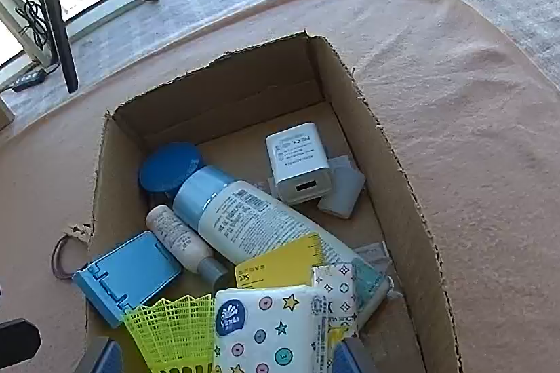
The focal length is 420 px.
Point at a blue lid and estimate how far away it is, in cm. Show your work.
Location: (172, 162)
Endpoints: (147, 191), (190, 143)
Apparent size = √((190 − 147)² + (191 − 143)²) = 64 px
Physical size ≈ 5.0 cm
Depth = focal length × physical size ÷ apparent size = 420 × 5.0 ÷ 64 = 32.8 cm
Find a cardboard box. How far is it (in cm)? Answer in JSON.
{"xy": [224, 107], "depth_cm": 31.0}
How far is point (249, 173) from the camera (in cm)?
29.9
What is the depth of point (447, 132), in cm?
25.9
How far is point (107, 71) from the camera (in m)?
0.477
